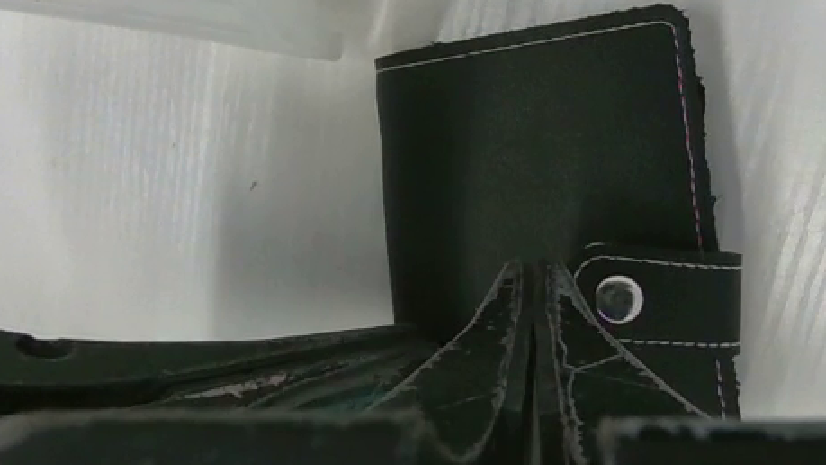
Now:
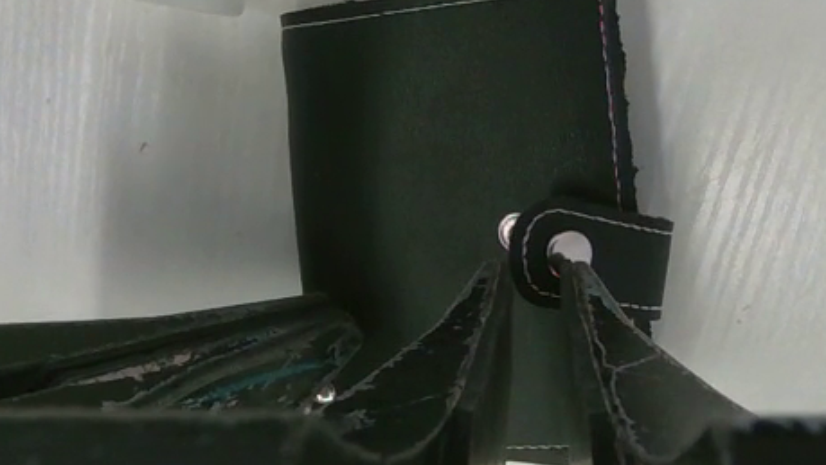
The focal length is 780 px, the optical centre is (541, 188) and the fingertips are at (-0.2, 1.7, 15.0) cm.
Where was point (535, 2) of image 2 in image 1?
[612, 39]
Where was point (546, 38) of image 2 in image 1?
[622, 73]
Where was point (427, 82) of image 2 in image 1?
[511, 118]
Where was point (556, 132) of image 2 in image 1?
[634, 164]
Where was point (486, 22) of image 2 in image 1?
[566, 59]
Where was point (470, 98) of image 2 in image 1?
[552, 133]
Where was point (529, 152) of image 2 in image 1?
[608, 184]
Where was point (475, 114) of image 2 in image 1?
[557, 148]
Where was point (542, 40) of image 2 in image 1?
[619, 75]
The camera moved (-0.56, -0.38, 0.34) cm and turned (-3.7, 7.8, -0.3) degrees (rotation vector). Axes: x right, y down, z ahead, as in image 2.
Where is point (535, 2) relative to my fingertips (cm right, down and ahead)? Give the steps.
Match in image 1: (612, 39)
Lens distortion: small
With the camera's turn undone = (612, 39) rotated by (3.7, -7.8, 0.3) degrees = (507, -13)
Parallax in x = 507 - 535 = -28 px
Pixels from centre = 507 - 541 = -34 px
Depth = (focal length * move right - pixels from centre * move ahead) / parallax = (780 * (-0.56) - (-34) * 0.34) / (-28) = (-436.8 - (-11.56)) / (-28) = -425.24 / (-28) = 15.2 cm
Right of the camera = (x - centre x) * depth / focal length = (535 - 541) * 15.2 / 780 = -0.1 cm
Down from the camera = (y - centre y) * depth / focal length = (2 - 188) * 15.2 / 780 = -3.6 cm
From the fingertips = (right, down, depth) - fingertips = (-0.1, -3.6, 15.2) - (-0.2, 1.7, 15.0) = (0.1, -5.3, 0.2) cm
Between the fingers? no
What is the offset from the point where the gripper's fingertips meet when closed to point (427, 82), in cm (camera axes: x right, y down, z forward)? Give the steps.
Match in image 1: (511, 118)
Lens distortion: small
With the camera's turn undone = (511, 118) rotated by (3.7, -7.8, 0.3) degrees = (403, 65)
Parallax in x = 403 - 427 = -24 px
Pixels from centre = 403 - 541 = -138 px
Depth = (focal length * move right - pixels from centre * move ahead) / parallax = (780 * (-0.56) - (-138) * 0.34) / (-24) = (-436.8 - (-46.92)) / (-24) = -389.88 / (-24) = 16.2 cm
Right of the camera = (x - centre x) * depth / focal length = (427 - 541) * 16.2 / 780 = -2.4 cm
Down from the camera = (y - centre y) * depth / focal length = (82 - 188) * 16.2 / 780 = -2.2 cm
From the fingertips = (right, down, depth) - fingertips = (-2.4, -2.2, 16.2) - (-0.2, 1.7, 15.0) = (-2.2, -3.9, 1.2) cm
Between the fingers? no
